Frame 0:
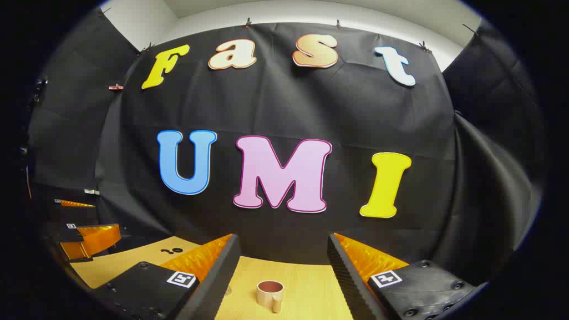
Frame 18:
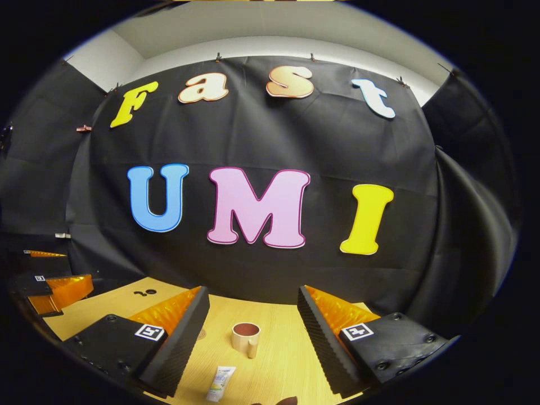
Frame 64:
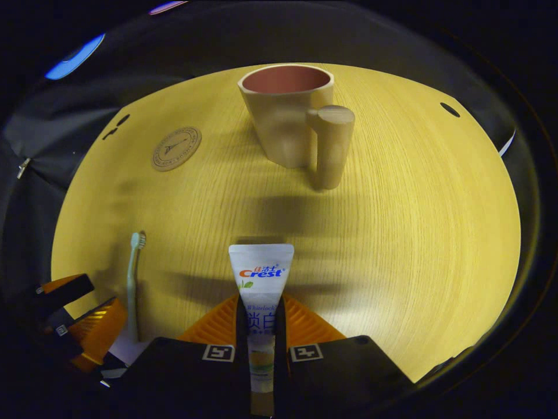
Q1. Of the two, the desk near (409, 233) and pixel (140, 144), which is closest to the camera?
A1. The desk near (409, 233).

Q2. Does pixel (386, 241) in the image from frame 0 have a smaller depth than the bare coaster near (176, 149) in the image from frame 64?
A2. No.

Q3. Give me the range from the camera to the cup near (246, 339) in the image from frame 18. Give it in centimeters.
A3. 31.8cm.

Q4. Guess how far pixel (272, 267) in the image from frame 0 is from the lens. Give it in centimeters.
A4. 63.9cm.

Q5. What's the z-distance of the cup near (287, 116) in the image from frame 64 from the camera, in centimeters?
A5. 12.4cm.

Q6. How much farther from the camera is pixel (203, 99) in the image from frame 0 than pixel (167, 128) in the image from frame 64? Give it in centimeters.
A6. 42.3cm.

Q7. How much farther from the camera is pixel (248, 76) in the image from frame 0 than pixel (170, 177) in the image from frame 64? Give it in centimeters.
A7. 46.3cm.

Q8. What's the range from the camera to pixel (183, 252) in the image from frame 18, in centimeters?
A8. 67.4cm.

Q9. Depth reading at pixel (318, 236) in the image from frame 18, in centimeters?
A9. 63.3cm.

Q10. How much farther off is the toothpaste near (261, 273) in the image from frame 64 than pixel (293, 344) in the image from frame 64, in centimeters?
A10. 5.4cm.

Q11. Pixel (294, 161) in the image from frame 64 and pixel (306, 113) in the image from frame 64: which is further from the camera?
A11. Pixel (294, 161) in the image from frame 64.

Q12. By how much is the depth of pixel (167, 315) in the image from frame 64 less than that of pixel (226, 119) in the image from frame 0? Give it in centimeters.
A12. 53.6cm.

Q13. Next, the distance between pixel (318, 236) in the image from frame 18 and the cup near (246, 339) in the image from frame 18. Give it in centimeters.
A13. 45.6cm.

